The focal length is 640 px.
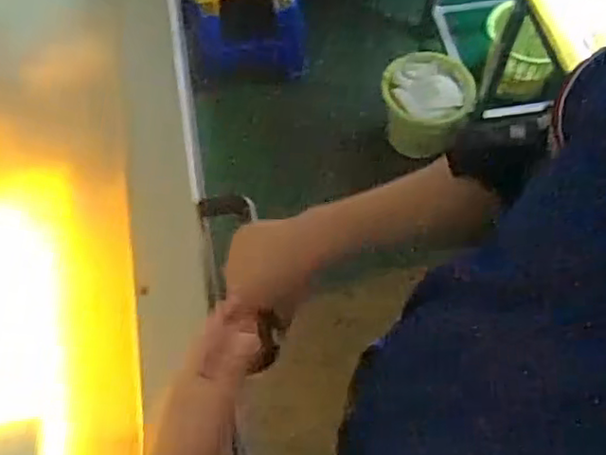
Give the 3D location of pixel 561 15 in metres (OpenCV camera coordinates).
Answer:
(0.555, -0.453, 1.363)

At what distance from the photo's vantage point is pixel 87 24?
1.246m

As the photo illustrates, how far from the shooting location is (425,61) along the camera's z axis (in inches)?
73.11

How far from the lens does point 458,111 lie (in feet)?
5.989

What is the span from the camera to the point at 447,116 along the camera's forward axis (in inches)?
71.97

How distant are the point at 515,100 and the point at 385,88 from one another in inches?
17.68

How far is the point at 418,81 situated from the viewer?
1844 mm

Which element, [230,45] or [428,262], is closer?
[428,262]

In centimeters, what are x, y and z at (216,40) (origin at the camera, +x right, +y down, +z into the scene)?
(-26.6, -57.6, 197.9)

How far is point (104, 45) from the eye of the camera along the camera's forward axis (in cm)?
128.5

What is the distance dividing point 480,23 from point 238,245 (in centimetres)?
185.7

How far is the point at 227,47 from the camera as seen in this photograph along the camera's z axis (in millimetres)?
2032

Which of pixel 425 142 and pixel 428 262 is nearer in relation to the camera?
pixel 428 262

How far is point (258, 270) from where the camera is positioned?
0.566 m

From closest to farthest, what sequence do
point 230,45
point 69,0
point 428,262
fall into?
1. point 428,262
2. point 69,0
3. point 230,45

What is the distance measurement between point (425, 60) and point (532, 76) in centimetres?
35.2

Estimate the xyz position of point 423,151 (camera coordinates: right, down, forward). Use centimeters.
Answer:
(36.8, -23.2, 194.6)

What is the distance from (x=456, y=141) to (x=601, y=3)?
61.2cm

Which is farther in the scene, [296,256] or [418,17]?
[418,17]

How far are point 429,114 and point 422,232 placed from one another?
4.429 ft

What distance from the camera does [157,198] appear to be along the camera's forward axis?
97.1cm

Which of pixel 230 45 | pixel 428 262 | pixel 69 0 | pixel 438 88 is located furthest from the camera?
pixel 230 45

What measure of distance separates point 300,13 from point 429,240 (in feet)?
5.340
